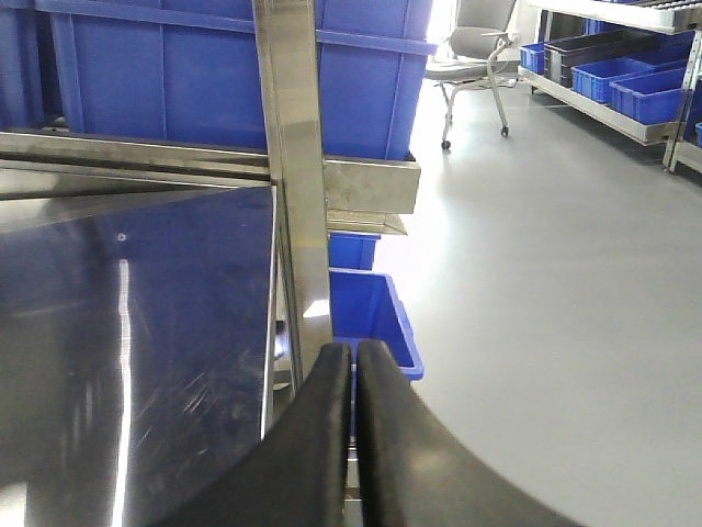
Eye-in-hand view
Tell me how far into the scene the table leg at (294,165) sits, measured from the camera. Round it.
roughly 0.6 meters

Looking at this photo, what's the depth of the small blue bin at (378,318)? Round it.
roughly 1.2 meters

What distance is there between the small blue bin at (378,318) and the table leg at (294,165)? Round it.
roughly 0.7 meters

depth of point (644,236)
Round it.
roughly 2.2 meters

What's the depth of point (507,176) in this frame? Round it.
roughly 2.8 meters

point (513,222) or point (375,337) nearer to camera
point (375,337)

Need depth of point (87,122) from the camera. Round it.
roughly 0.7 meters

